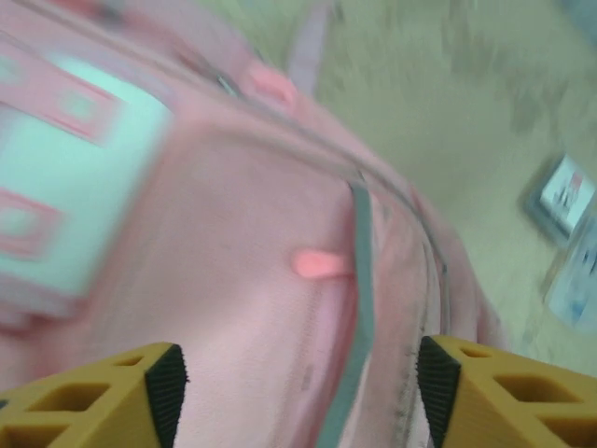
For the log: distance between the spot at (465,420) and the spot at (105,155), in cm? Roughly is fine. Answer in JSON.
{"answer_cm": 17}

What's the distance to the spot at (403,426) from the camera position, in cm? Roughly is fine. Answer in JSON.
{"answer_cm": 16}

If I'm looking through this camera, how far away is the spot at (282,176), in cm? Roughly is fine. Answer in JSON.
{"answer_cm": 19}

